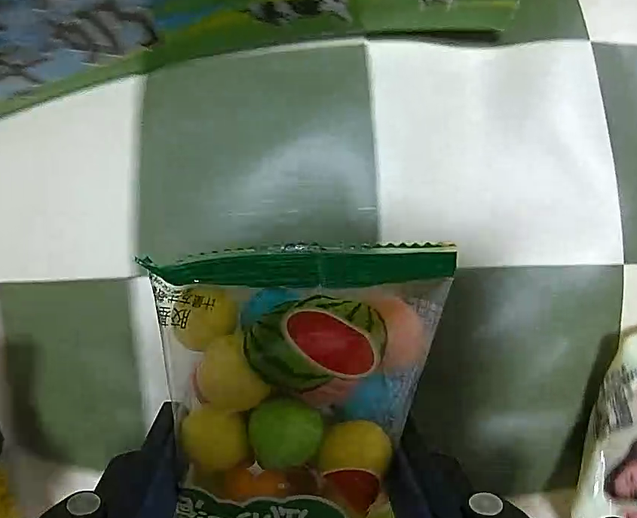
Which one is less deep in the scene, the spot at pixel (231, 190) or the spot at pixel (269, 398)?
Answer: The spot at pixel (269, 398).
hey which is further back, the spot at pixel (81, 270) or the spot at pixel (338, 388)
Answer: The spot at pixel (81, 270).
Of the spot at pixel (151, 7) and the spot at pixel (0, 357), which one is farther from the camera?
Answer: The spot at pixel (0, 357).
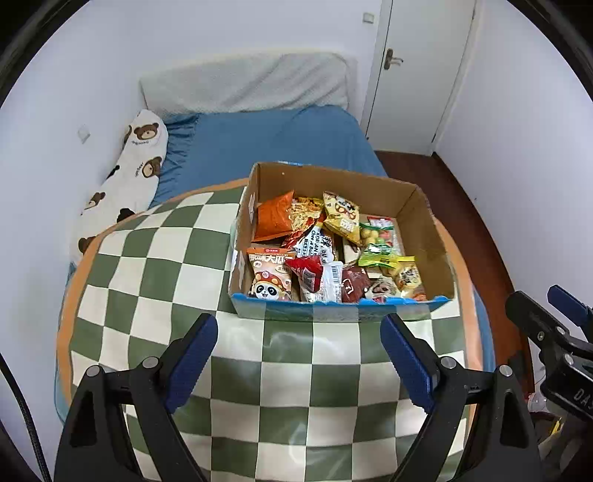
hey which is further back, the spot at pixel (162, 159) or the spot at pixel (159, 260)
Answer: The spot at pixel (162, 159).
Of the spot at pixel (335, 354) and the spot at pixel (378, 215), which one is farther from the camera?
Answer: The spot at pixel (378, 215).
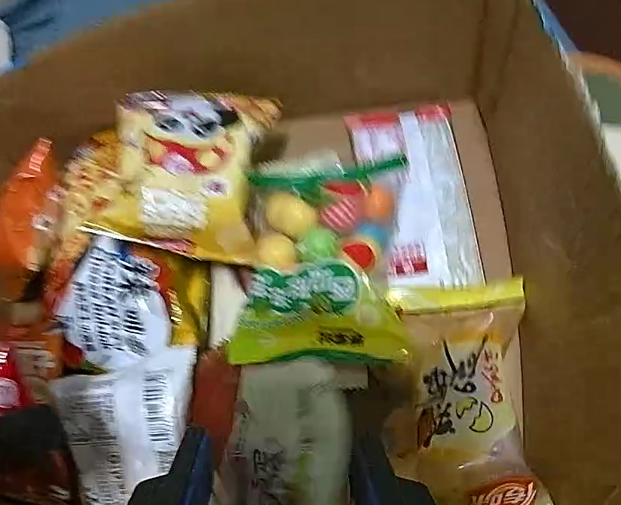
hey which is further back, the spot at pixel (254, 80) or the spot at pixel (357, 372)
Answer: The spot at pixel (254, 80).
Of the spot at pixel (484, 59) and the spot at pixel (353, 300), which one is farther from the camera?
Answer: The spot at pixel (484, 59).
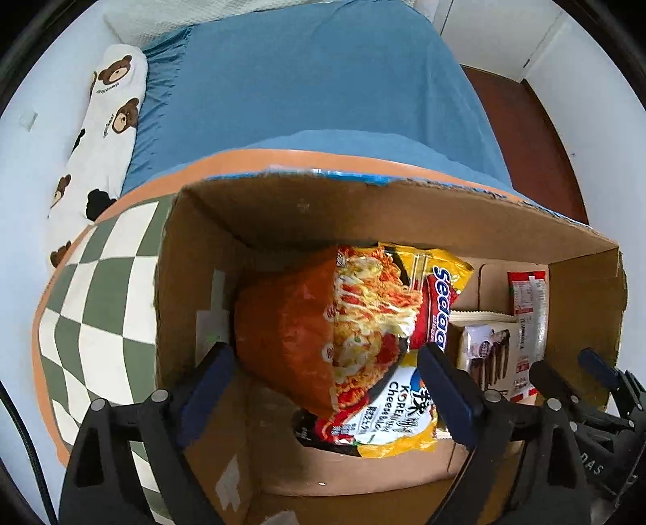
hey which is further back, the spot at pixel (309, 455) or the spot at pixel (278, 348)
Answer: The spot at pixel (309, 455).
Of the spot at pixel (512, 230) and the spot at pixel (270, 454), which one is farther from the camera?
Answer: The spot at pixel (270, 454).
